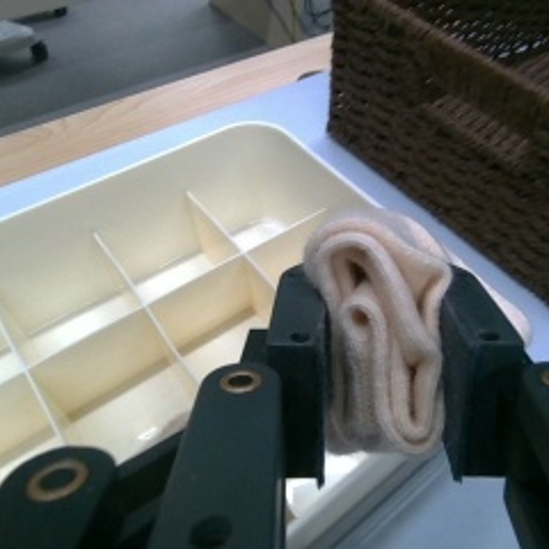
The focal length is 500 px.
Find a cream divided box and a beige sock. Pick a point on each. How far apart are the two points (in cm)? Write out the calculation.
Cream divided box: pixel (72, 291), depth ≈ 27.7 cm
Beige sock: pixel (378, 261), depth ≈ 9.0 cm
Difference in the image plane ≈ 15.1 cm
Depth difference = 27.7 − 9.0 = 18.7 cm
Straight-line distance = √(difference in the image plane² + depth difference²) = √(15.1² + 18.7²) = 24.0 cm
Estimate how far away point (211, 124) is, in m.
0.422
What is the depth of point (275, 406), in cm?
6.6
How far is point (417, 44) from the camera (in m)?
0.289
